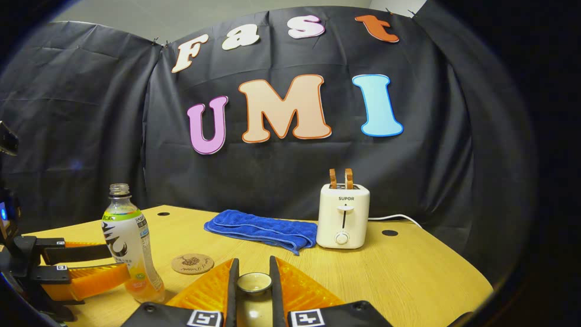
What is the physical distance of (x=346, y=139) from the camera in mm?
743

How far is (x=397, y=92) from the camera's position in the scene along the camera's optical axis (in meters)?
0.660

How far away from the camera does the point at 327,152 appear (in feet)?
2.518

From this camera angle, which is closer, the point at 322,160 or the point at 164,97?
the point at 322,160

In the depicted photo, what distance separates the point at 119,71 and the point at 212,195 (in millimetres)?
1284

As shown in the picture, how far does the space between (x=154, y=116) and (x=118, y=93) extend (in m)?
0.373

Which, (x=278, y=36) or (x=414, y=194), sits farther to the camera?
(x=278, y=36)

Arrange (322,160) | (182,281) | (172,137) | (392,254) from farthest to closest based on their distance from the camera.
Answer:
(172,137) → (322,160) → (392,254) → (182,281)

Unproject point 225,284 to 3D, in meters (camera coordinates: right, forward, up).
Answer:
(-0.035, 0.085, -0.080)

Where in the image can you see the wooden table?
(409, 279)

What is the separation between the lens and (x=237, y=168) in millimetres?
868

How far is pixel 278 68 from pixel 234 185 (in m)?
0.706

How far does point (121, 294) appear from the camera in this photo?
0.466ft

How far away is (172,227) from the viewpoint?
53.8cm

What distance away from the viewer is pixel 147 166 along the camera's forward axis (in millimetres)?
984

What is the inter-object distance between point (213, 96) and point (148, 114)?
0.546 meters

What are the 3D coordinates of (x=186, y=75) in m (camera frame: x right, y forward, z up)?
(-0.660, 1.017, 0.701)

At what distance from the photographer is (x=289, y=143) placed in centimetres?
81.1
